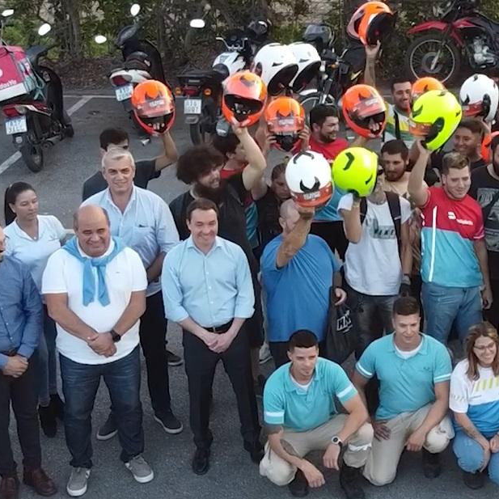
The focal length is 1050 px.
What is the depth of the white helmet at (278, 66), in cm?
691.4
